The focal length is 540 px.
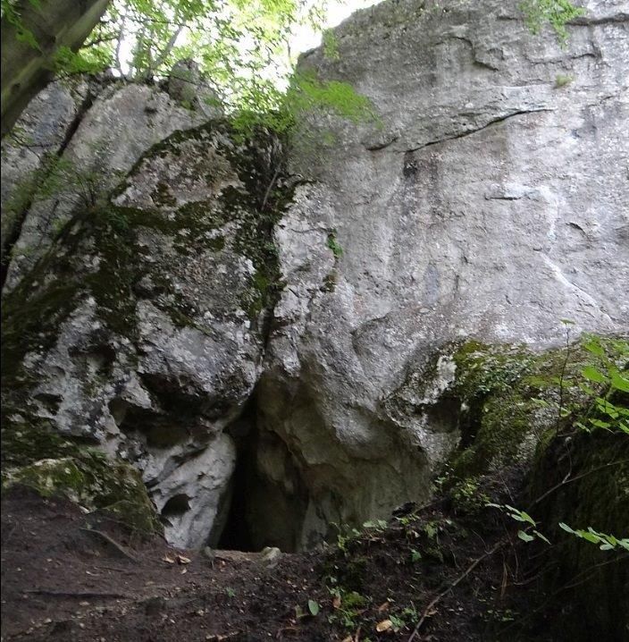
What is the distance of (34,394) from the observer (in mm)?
4852

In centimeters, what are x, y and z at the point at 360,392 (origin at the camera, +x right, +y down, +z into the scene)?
(55, 86, 650)

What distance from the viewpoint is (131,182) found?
684 cm

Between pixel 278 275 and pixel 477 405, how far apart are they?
309 cm

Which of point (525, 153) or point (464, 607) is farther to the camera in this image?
point (525, 153)

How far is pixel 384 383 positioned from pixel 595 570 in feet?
11.4

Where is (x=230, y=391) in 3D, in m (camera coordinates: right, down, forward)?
(-0.96, 0.81, 6.25)

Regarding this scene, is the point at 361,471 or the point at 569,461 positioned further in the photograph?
the point at 361,471

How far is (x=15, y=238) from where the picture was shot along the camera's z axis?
7379 mm

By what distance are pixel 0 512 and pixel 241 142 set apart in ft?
20.2

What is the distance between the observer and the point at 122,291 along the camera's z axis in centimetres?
586

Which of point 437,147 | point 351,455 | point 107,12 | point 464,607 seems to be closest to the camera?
point 464,607

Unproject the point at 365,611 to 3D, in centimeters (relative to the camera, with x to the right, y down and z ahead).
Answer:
(35, 196, 367)

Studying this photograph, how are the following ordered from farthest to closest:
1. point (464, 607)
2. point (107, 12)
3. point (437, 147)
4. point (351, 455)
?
point (437, 147)
point (351, 455)
point (107, 12)
point (464, 607)

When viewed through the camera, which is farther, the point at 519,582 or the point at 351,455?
the point at 351,455

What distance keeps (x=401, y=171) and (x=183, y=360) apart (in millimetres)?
4304

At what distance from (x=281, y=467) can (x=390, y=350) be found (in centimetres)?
257

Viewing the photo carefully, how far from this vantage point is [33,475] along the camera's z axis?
13.7 feet

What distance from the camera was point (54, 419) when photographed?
15.9 ft

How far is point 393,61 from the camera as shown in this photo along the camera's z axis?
887 cm

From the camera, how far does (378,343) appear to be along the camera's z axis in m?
6.71

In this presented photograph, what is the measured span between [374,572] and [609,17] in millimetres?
8741

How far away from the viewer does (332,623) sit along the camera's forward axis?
11.8ft
